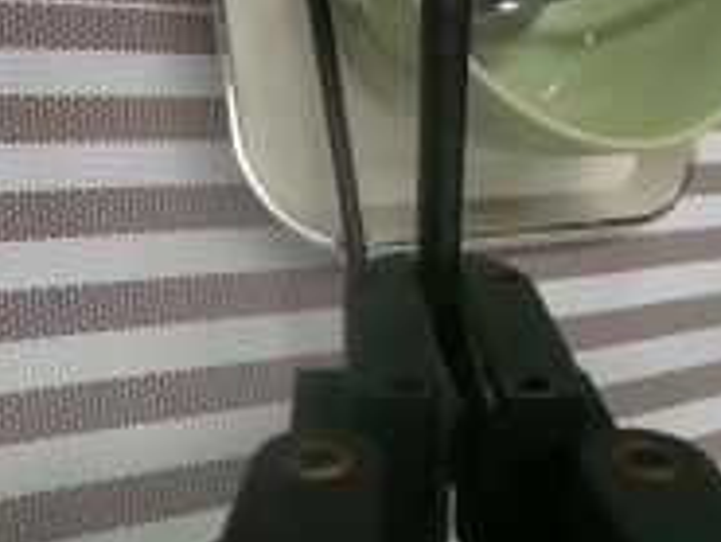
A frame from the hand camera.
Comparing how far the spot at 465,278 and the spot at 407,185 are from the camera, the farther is the spot at 407,185.
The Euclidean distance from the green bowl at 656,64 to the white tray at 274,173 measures 11 cm.
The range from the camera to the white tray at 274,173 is 21 cm.
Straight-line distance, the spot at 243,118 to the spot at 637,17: 12 cm.
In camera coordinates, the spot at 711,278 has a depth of 29 cm.
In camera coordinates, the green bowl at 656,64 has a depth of 23 cm.
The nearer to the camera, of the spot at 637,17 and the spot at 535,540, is the spot at 535,540.
